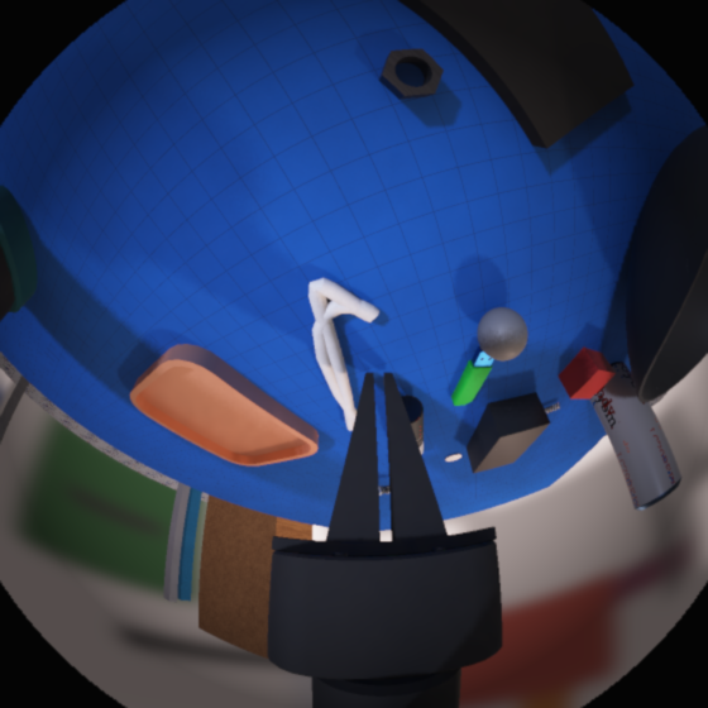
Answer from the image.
<question>Given the ball at x=502, y=334 and the plug at x=472, y=378, return the one farther from the camera.
a. the ball b. the plug</question>
<answer>b</answer>
<question>Say how far the plug at x=472, y=378 is from the can at x=626, y=435.
a. 354 mm b. 166 mm</question>
<answer>b</answer>
<question>What distance separates the tray at x=219, y=410 from the camera?
a. 165 mm b. 21 mm c. 83 mm d. 42 mm</question>
<answer>a</answer>
<question>how far past the spot at pixel x=512, y=156 is the block at x=506, y=431, depth-wise
a. 273 mm b. 163 mm c. 97 mm d. 58 mm</question>
<answer>c</answer>
<question>What is the distance between the camera and the nut at x=425, y=70?
a. 42 mm b. 93 mm c. 19 mm</question>
<answer>a</answer>
<question>So how far is the block at x=506, y=431 from the nut at x=425, y=70?
a. 98 mm b. 47 mm c. 203 mm</question>
<answer>c</answer>
<question>Give the depth of the can at x=626, y=435 relative to the camera.
a. 322 mm b. 199 mm c. 76 mm d. 123 mm</question>
<answer>d</answer>
